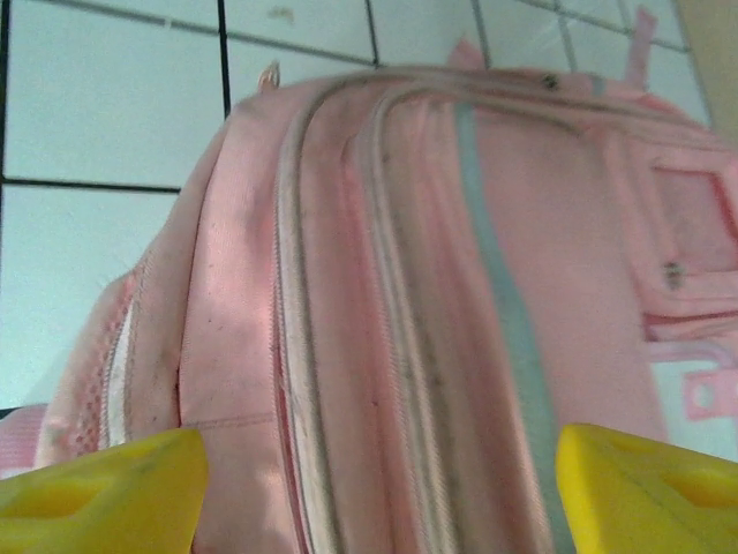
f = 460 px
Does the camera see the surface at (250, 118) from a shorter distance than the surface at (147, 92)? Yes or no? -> yes
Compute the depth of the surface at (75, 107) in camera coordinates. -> 0.218 metres
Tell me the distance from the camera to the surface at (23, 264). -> 0.194 metres
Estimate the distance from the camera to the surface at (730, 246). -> 0.292 metres
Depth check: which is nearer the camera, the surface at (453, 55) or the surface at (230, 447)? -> the surface at (230, 447)
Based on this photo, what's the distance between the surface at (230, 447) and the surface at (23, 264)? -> 0.130 metres
